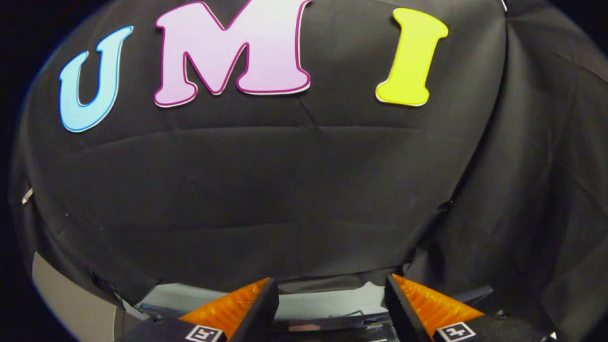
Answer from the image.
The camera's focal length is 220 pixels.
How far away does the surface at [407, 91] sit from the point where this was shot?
46.3 cm
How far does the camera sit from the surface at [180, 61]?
36.6 cm
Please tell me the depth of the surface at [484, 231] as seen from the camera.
53.7 cm
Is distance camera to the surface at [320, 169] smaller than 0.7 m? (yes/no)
yes
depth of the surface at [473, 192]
59.3 cm
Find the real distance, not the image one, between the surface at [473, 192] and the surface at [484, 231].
16.4 cm
